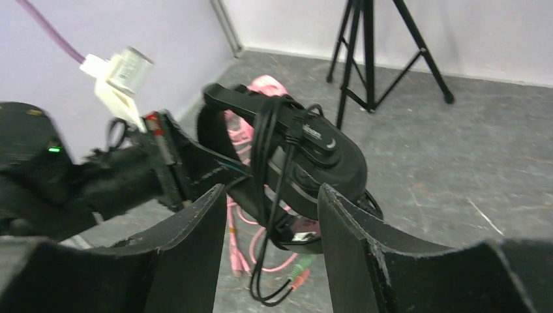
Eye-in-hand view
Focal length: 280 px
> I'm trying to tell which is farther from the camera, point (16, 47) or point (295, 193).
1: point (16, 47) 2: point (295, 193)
1
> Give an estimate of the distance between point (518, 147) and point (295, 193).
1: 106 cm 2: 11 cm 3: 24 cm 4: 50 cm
4
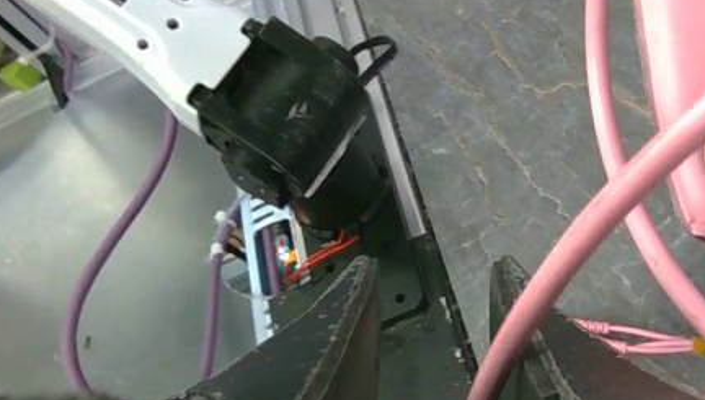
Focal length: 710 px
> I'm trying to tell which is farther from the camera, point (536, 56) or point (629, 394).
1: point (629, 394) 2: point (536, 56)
2
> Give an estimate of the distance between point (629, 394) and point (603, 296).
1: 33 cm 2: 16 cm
1
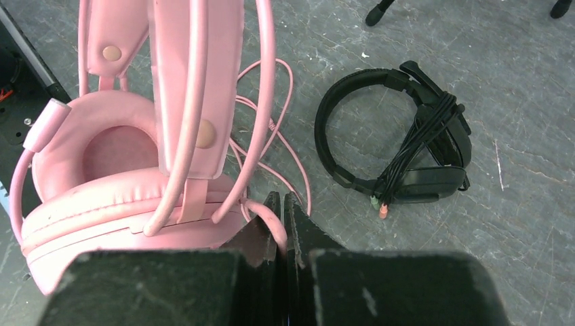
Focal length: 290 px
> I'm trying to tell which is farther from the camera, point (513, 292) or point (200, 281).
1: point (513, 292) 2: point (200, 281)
1
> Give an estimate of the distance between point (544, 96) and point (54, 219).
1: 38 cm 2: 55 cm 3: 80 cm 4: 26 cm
2
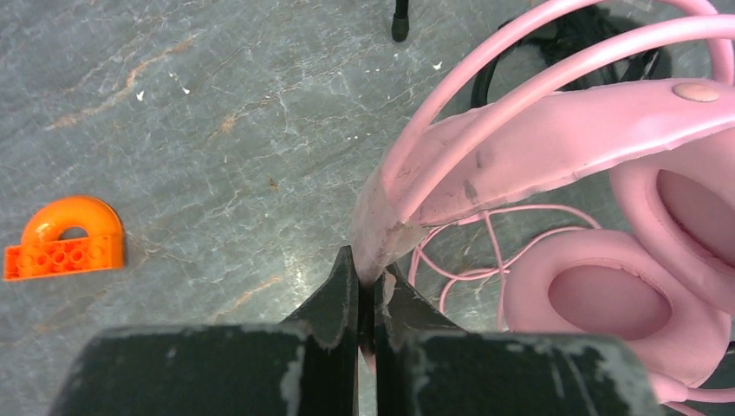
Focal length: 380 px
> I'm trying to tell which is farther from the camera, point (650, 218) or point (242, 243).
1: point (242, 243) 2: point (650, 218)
1
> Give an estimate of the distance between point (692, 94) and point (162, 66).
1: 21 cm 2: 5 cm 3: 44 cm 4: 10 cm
3
